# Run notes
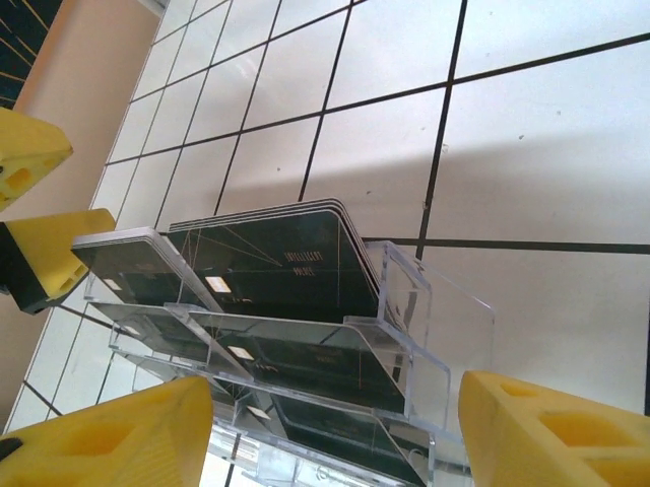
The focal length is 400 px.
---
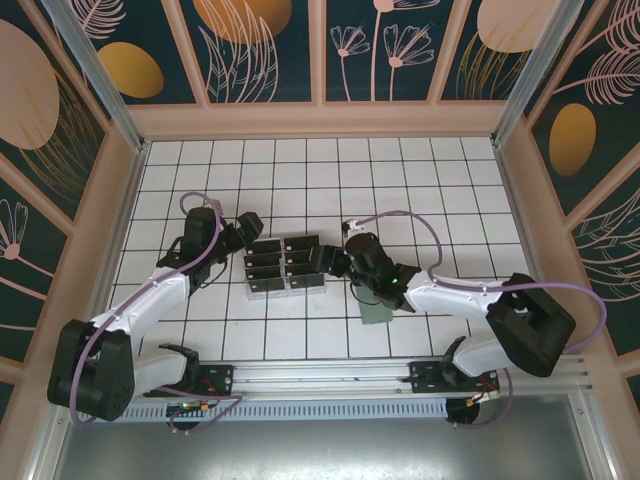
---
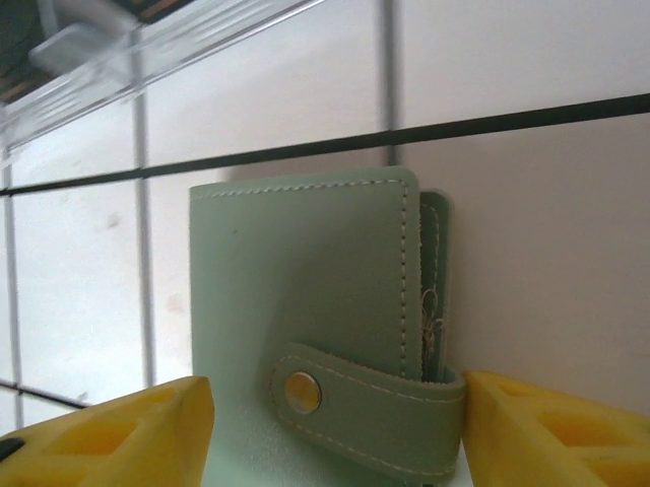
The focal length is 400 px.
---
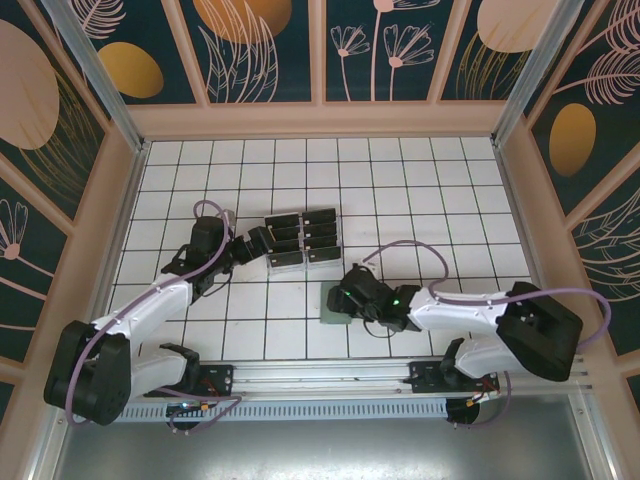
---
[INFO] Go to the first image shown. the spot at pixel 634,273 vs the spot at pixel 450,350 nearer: The spot at pixel 634,273.
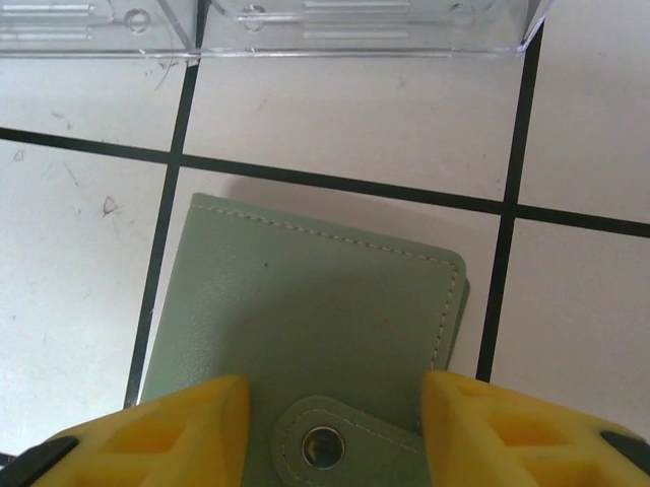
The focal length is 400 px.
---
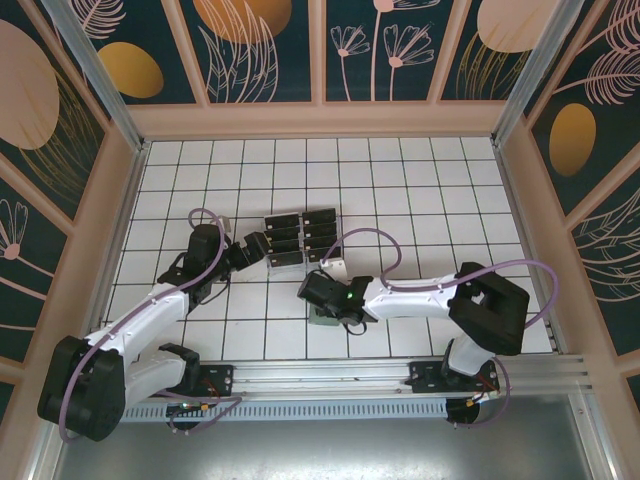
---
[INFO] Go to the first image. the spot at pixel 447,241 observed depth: 8.2 inches.
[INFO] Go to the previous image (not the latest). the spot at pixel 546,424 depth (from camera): 2.7 inches.
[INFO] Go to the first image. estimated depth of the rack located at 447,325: 7.6 inches.
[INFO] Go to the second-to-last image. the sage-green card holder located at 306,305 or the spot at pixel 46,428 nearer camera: The sage-green card holder located at 306,305.
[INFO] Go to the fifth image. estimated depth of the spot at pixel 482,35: 4.5 inches.
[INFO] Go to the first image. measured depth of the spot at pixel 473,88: 8.9 inches.
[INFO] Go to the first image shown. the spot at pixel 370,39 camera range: 11.6 inches.
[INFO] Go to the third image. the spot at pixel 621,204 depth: 3.4 inches.
